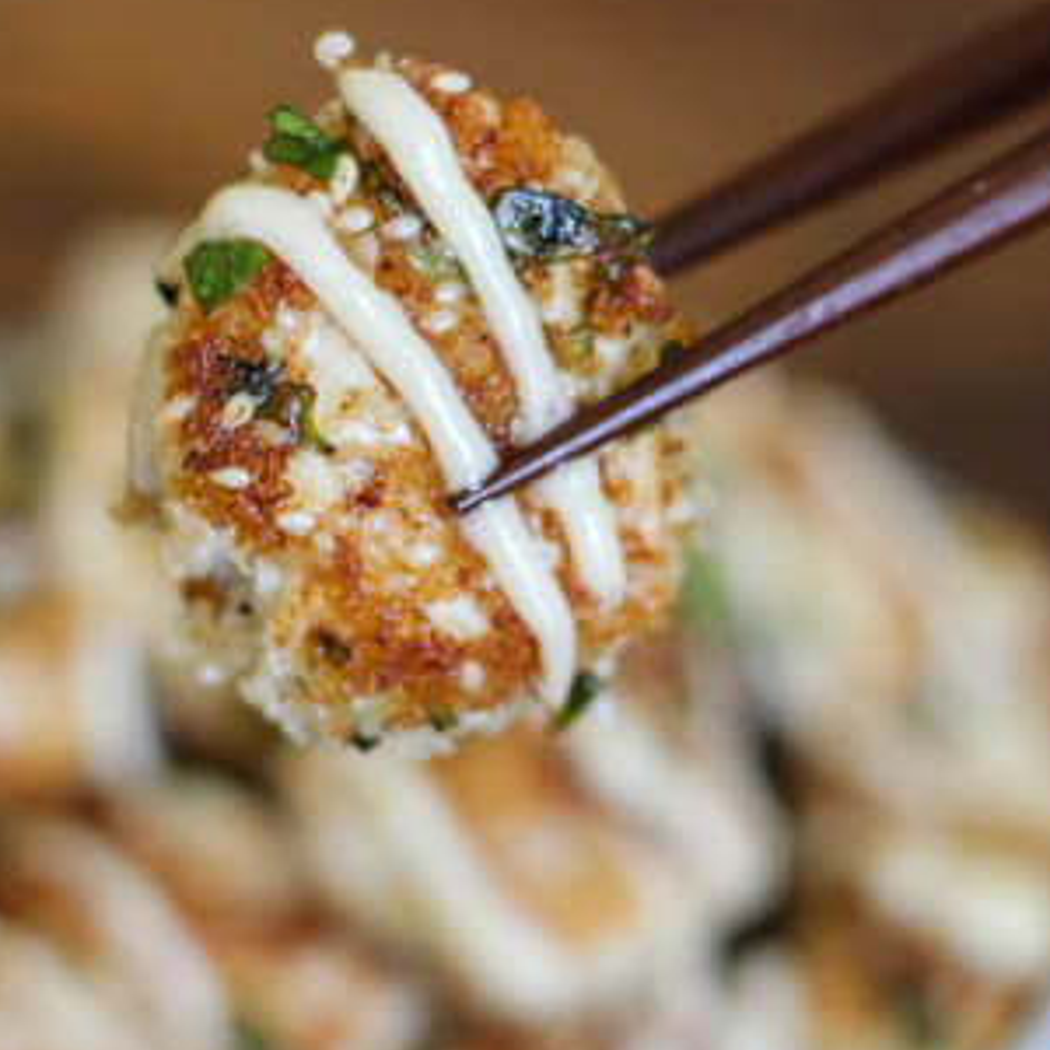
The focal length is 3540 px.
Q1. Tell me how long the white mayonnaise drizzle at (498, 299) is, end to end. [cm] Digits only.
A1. 3.6

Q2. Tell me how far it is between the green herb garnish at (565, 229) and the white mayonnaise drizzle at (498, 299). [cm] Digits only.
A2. 0.7

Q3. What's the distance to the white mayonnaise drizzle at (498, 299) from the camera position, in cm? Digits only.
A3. 21.8

